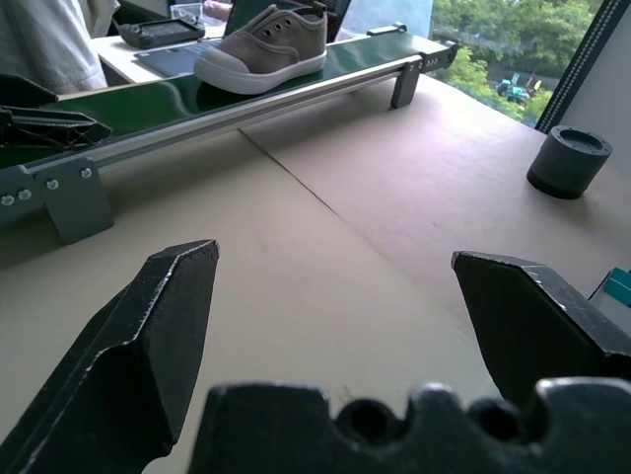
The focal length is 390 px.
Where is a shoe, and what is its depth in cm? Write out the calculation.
Location: (279, 46)
Edge pixels: (251, 19), (277, 85)
Size in pixels = √((277 − 251)² + (85 − 19)²) = 71 px
True size ≈ 6.2 cm
Depth = focal length × true size / size in pixels = 390 × 6.2 / 71 = 34.1 cm
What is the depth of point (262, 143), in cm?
41.2
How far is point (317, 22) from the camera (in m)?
0.380
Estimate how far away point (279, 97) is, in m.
0.354
